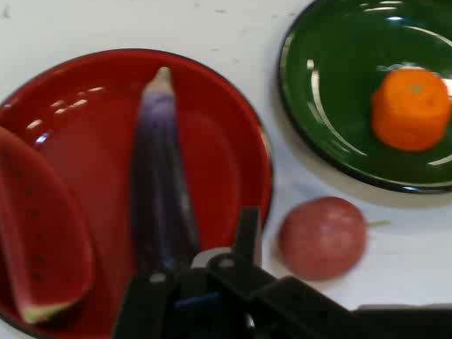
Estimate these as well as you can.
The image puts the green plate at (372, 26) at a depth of 50.5 centimetres.
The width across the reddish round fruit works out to 6.3 centimetres.
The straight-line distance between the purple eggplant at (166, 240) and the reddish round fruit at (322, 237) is 11.0 centimetres.
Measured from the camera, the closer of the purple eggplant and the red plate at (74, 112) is the purple eggplant.
